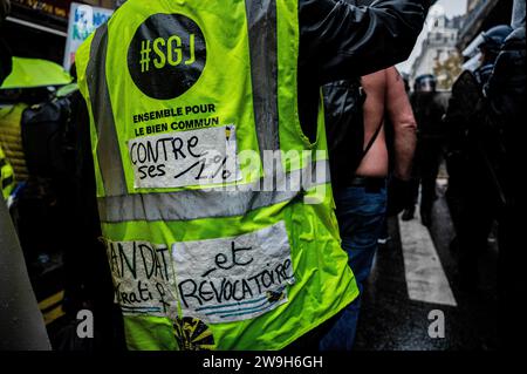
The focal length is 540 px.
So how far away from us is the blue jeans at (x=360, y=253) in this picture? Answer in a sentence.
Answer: By my estimate, the blue jeans at (x=360, y=253) are 2.71 m from the camera.
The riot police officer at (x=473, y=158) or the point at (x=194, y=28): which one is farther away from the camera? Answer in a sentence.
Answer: Depth comparison of the riot police officer at (x=473, y=158) and the point at (x=194, y=28): the farther is the riot police officer at (x=473, y=158).
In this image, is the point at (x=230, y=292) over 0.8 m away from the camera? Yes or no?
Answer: Yes
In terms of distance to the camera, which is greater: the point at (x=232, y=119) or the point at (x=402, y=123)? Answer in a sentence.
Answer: When the point at (x=232, y=119) and the point at (x=402, y=123) are compared by camera distance, the farther is the point at (x=402, y=123).
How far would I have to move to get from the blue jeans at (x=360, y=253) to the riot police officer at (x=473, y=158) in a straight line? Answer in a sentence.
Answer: The distance from the blue jeans at (x=360, y=253) to the riot police officer at (x=473, y=158) is 1.23 m.
